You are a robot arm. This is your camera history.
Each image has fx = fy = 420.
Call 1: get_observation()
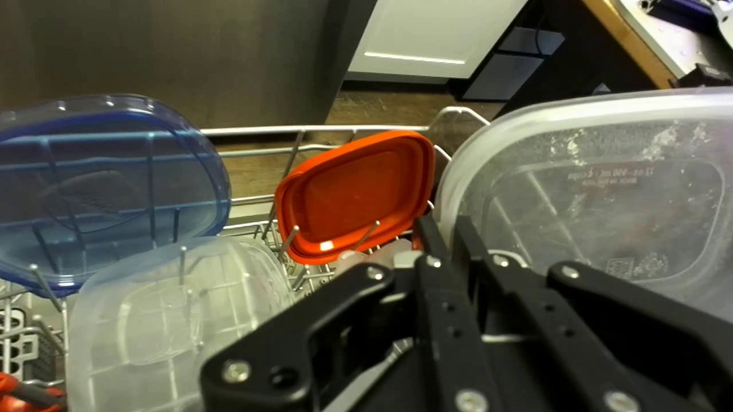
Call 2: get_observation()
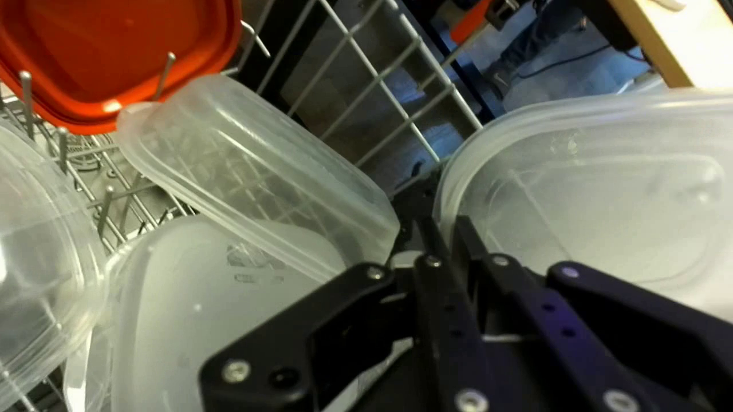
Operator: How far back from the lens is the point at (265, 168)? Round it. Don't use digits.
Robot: Eleven inches
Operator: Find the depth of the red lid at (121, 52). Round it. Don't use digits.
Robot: Twelve inches
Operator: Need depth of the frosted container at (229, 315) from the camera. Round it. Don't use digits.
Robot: Nine inches
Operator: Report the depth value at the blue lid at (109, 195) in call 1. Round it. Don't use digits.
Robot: Twelve inches
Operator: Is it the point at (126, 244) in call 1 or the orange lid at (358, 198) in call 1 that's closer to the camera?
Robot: The point at (126, 244) in call 1
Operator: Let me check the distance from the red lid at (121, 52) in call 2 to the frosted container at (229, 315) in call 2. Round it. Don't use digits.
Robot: Eight inches
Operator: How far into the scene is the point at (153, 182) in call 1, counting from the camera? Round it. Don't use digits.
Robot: Twelve inches
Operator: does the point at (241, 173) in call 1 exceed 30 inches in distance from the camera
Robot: Yes
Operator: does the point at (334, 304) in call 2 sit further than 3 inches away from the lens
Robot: Yes
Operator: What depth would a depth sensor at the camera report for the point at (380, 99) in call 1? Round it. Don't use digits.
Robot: Fifty-six inches
